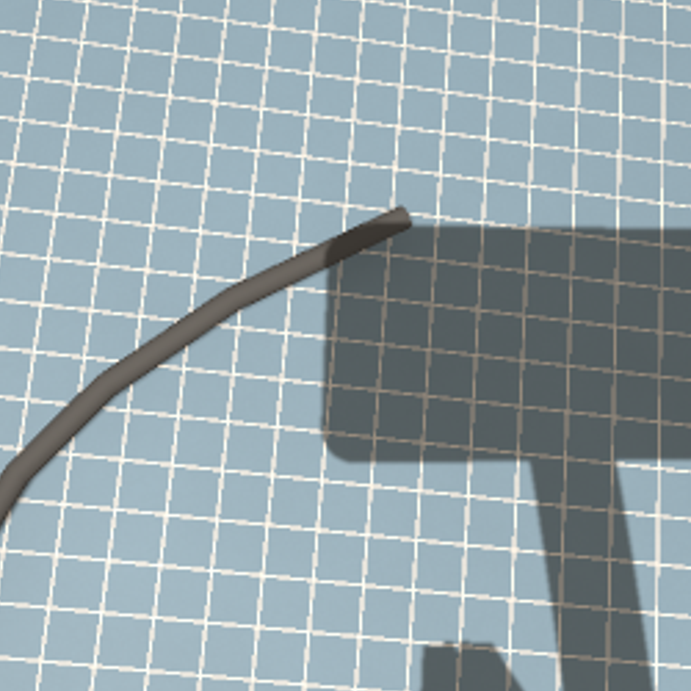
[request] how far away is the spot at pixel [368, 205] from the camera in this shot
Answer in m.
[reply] About 0.236 meters.
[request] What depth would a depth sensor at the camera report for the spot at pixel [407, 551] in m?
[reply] About 0.218 meters.
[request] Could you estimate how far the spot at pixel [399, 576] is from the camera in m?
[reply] About 0.216 meters.
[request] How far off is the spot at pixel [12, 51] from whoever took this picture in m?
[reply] About 0.236 meters.
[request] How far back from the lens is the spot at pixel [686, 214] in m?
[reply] About 0.244 meters.
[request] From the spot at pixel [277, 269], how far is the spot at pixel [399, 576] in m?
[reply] About 0.060 meters.
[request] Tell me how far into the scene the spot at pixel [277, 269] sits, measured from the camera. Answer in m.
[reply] About 0.225 meters.
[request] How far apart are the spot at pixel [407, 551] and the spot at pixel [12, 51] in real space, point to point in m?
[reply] About 0.121 meters.
